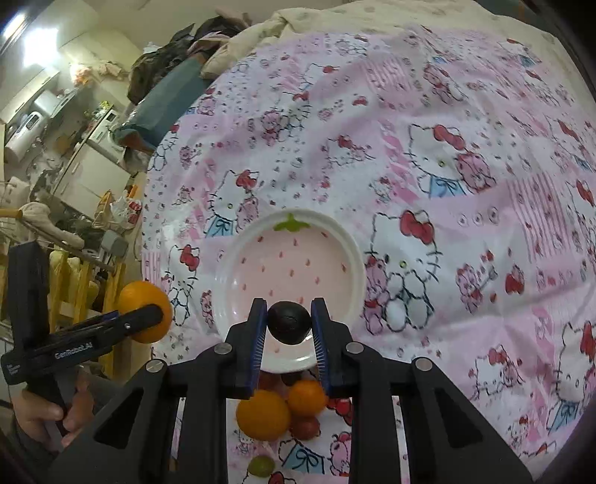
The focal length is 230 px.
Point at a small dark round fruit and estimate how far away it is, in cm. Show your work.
Position in the image: (288, 319)
Endpoints: (269, 309), (307, 333)
Size in the image = sqrt((307 - 269)**2 + (333 - 309)**2) = 45 px
Actual size ~ 2.4 cm
Distance = focal length * actual size / size in the image = 230 * 2.4 / 45 = 12.3 cm
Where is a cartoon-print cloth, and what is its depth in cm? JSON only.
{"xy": [446, 146], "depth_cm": 23.6}
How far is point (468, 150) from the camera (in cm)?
21.5
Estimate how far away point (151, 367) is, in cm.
6.3
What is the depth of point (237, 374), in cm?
6.8
